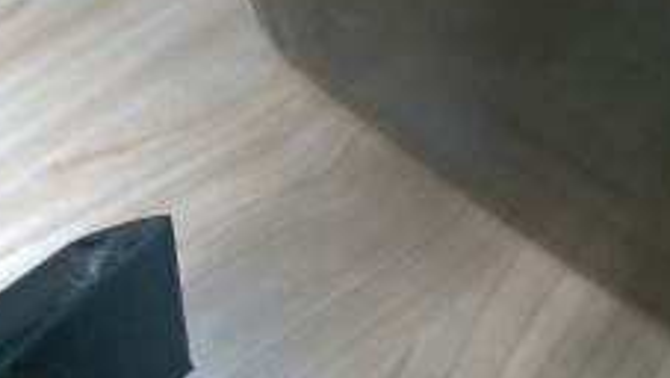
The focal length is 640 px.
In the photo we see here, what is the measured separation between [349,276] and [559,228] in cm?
5.1

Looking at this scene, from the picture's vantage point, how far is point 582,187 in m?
0.128

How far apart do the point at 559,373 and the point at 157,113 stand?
0.123 m

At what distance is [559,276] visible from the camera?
0.148 m

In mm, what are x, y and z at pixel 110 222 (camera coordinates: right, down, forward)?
(-53, 9, 165)

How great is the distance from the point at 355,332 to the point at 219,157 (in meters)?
0.059

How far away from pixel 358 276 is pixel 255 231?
0.028m

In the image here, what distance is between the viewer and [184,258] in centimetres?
15.9

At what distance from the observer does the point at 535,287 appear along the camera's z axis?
0.481 ft

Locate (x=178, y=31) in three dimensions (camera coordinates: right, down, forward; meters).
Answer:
(-0.044, -0.045, 0.197)

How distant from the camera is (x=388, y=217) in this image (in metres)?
0.160

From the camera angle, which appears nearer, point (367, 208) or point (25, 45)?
point (367, 208)

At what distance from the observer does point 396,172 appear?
0.546 ft

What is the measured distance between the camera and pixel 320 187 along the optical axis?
0.545ft

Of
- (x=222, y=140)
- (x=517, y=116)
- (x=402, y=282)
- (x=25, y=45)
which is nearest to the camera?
(x=517, y=116)

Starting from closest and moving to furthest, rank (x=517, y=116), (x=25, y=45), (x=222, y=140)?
(x=517, y=116) → (x=222, y=140) → (x=25, y=45)

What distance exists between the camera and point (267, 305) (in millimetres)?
151

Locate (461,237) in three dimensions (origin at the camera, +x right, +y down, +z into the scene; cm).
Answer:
(3.1, 1.2, 15.5)

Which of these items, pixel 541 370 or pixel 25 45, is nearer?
pixel 541 370

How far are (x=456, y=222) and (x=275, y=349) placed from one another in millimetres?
53

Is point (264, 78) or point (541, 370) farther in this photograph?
point (264, 78)

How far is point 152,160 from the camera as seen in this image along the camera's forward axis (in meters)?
0.174

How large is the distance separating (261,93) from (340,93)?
0.023m
